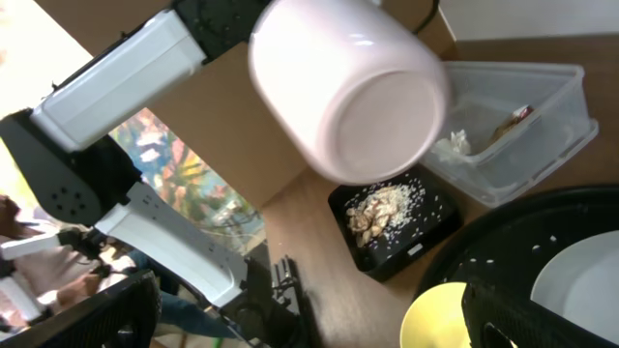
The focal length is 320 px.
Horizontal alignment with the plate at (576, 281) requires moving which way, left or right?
Right.
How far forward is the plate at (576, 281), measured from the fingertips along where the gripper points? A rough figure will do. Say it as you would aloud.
One hundred eighty-two millimetres.
